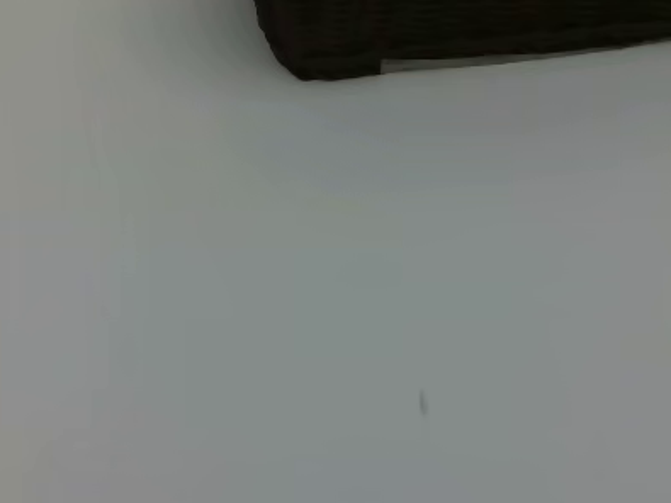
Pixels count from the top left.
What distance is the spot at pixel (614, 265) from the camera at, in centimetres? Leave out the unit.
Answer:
42.9
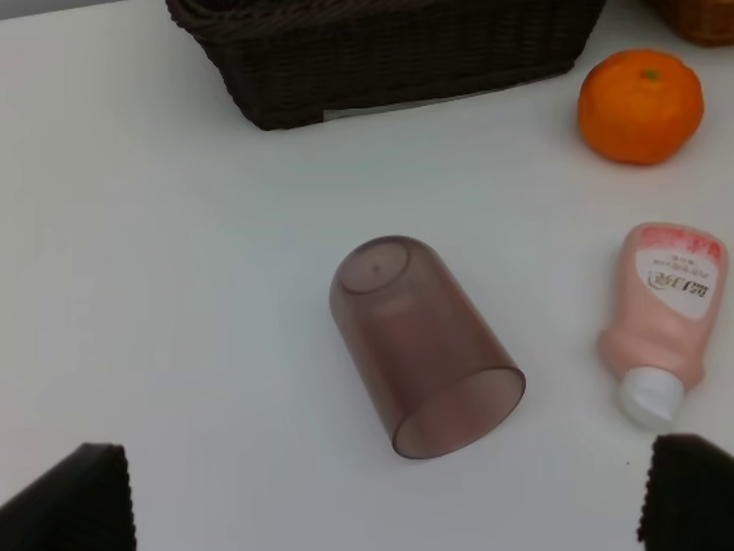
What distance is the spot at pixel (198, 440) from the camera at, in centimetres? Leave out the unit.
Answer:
36.8
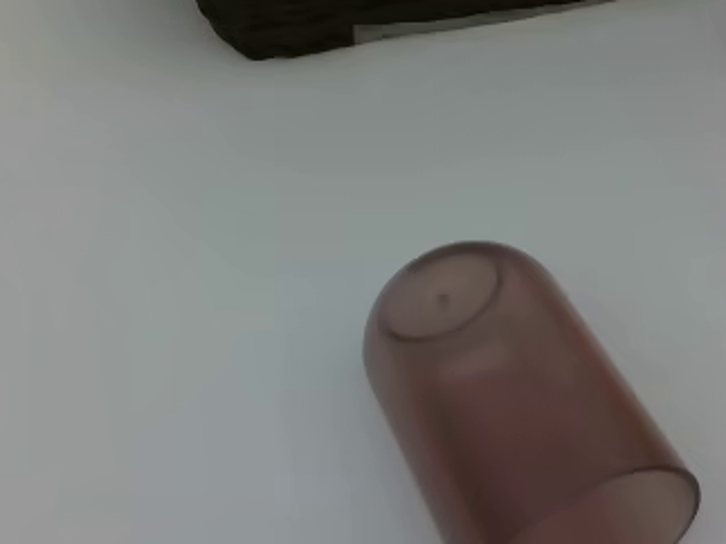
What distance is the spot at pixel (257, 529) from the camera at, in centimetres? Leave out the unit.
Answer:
37.9
